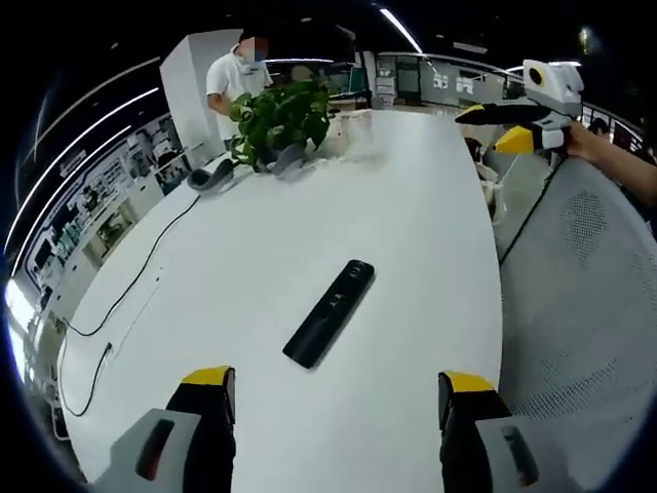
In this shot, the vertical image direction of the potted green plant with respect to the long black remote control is up.
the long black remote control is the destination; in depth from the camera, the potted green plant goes closer
